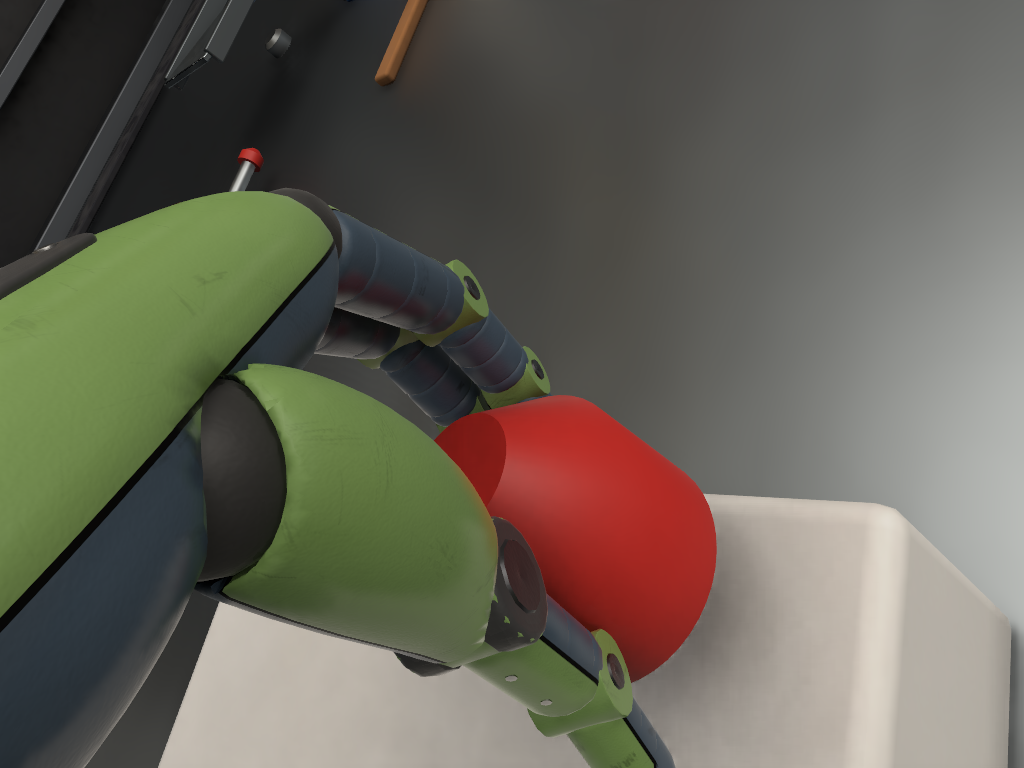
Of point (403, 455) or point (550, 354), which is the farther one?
point (550, 354)

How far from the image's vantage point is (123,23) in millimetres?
1756

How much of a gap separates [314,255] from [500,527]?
0.052 meters

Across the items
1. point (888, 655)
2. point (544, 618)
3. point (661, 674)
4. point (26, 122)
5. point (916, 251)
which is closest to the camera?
point (544, 618)

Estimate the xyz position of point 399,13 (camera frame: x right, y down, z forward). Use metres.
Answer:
(-0.132, -0.435, 0.887)

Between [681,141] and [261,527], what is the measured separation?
450 mm

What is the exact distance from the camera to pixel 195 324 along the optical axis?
81 millimetres

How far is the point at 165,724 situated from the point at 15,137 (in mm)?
1511

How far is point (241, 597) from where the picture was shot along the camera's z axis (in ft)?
0.275

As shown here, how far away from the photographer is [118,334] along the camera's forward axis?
0.072 metres

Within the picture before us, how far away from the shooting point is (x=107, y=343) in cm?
7.0

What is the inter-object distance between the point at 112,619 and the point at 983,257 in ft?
1.172

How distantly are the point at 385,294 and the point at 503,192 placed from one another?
457 mm

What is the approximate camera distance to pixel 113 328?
0.072 meters

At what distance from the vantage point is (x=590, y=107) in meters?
0.555

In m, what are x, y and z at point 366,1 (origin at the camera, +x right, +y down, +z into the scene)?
(-0.189, -0.497, 0.982)

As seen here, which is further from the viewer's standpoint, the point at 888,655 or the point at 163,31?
the point at 163,31

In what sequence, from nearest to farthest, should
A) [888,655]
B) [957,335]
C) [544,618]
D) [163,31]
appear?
[544,618] → [888,655] → [957,335] → [163,31]

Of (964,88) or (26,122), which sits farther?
(26,122)

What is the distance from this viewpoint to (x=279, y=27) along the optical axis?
120.6 centimetres

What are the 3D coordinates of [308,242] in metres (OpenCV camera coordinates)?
(-0.030, -0.021, 0.110)

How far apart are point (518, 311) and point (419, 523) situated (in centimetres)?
42.4

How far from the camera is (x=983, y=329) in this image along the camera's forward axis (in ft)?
1.014
